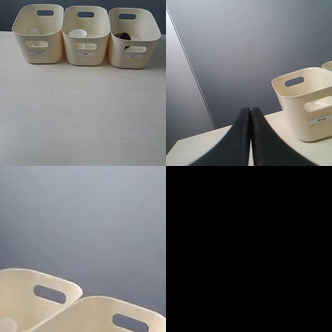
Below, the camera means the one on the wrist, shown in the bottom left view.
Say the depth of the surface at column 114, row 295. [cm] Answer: Roughly 117.8 cm.
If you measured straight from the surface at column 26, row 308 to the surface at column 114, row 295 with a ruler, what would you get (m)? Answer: Roughly 0.343 m.
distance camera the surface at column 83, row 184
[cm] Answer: Roughly 114.8 cm.
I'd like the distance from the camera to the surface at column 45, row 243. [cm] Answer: Roughly 126.6 cm.
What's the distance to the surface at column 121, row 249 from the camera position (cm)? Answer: Roughly 113.4 cm.
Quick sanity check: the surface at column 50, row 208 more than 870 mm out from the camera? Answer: Yes.
